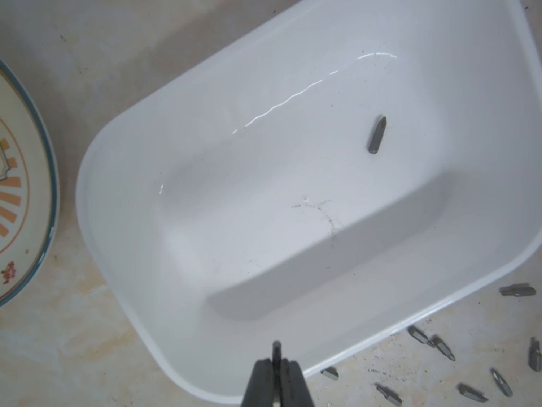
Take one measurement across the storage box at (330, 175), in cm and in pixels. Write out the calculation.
Actual size ≈ 23.4 cm
Edges: (113, 291), (541, 65)
Size in pixels = √((541 - 113)² + (291 - 65)²) = 484 px
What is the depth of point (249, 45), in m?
0.116
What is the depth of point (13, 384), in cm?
20.9
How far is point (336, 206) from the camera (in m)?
0.185
